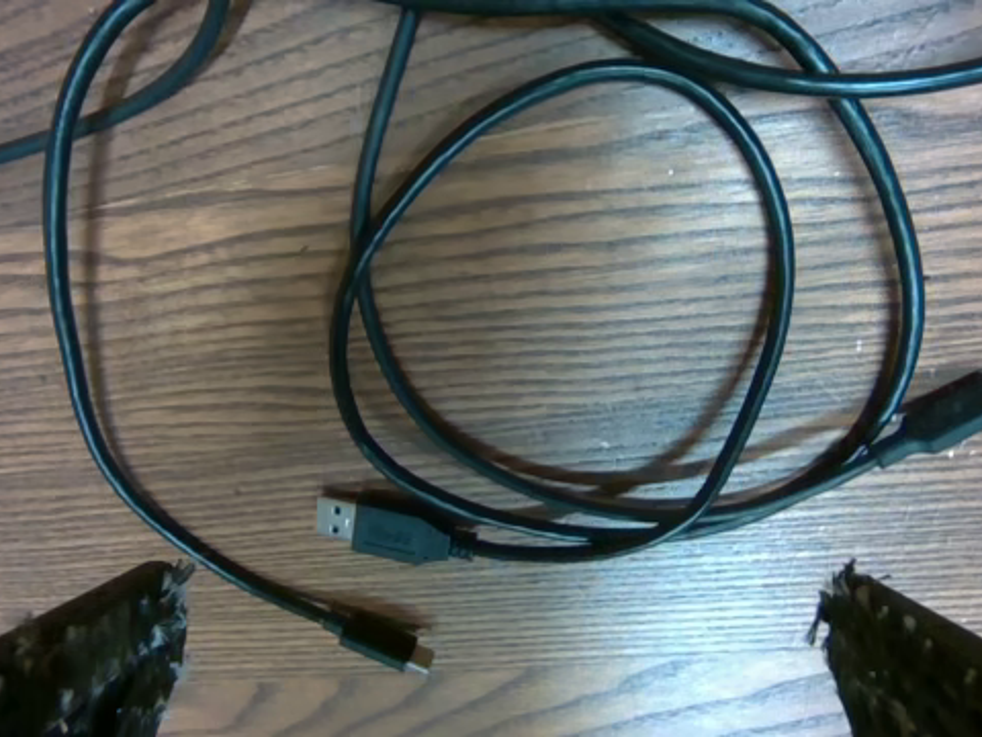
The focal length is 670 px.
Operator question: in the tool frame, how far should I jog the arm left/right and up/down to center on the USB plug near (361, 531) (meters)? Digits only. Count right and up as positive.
-0.045, -0.056
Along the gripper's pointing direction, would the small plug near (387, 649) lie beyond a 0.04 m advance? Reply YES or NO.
YES
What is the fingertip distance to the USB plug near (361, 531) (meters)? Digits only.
0.110
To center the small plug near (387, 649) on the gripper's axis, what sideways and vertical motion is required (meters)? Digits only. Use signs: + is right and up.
-0.040, -0.100
